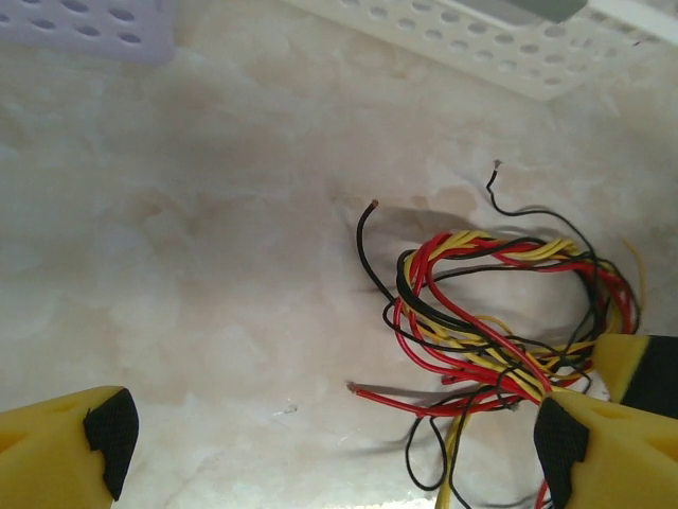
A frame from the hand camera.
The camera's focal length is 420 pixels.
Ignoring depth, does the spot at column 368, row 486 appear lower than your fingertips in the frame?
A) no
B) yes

B)

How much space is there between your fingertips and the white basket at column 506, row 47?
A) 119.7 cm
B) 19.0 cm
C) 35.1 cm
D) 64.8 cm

B)

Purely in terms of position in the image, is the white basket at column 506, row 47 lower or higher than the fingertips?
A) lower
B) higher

B)

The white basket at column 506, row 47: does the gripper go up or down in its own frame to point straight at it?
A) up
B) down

A)

